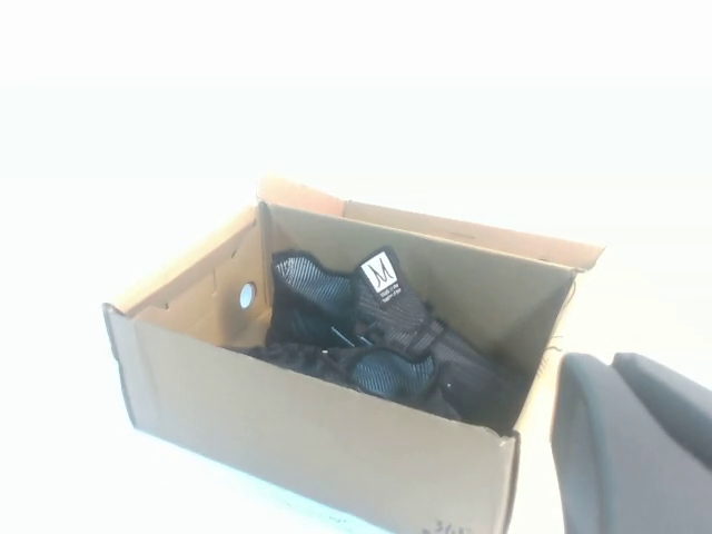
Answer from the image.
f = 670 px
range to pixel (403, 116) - 764 mm
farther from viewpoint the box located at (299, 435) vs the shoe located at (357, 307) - The shoe
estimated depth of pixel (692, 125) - 645 mm
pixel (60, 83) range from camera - 926 mm
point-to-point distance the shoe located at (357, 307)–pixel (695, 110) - 375 mm
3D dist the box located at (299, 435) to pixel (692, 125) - 478 mm
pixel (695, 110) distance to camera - 636 mm
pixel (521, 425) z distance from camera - 396 mm
